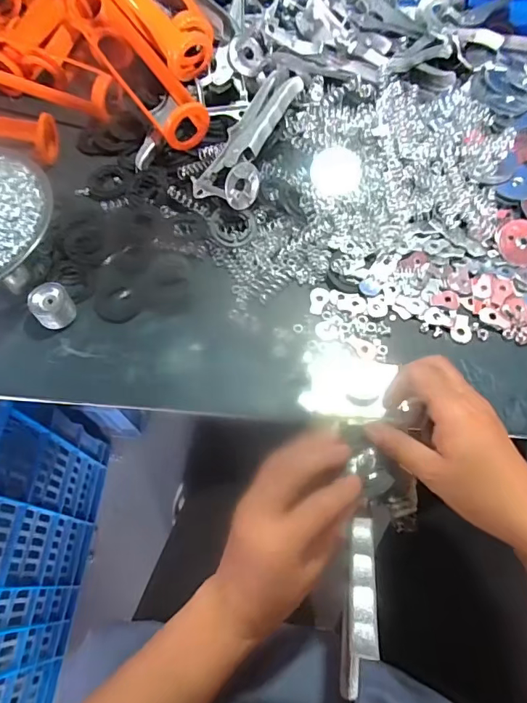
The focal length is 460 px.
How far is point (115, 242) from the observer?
474 millimetres

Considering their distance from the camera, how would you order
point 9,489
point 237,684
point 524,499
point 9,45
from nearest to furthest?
point 524,499
point 237,684
point 9,45
point 9,489

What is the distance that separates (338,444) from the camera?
0.339m

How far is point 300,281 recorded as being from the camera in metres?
0.450

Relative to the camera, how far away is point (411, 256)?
45.6 centimetres

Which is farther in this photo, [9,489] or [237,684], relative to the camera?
[9,489]

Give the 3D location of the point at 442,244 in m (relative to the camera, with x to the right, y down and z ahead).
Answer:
(0.178, -0.107, 0.455)

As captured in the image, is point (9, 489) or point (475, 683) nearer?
point (475, 683)

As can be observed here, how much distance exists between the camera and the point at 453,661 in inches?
14.94

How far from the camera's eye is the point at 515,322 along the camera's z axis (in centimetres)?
42.5

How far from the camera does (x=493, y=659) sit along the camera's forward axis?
374 millimetres

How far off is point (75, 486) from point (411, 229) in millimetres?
718

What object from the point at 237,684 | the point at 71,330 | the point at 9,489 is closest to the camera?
the point at 237,684

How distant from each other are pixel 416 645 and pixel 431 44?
0.602 meters

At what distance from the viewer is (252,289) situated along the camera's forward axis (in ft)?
1.457

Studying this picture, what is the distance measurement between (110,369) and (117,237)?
148mm

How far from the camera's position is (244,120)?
0.494m

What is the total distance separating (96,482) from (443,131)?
0.838m

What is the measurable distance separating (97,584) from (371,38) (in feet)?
3.206

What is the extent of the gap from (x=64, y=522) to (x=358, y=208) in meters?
0.713

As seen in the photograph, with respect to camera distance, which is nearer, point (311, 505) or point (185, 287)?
point (311, 505)

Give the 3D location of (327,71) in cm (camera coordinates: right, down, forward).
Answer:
(7.2, -31.9, 52.2)

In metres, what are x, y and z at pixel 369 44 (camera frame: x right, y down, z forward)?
(0.115, -0.335, 0.500)
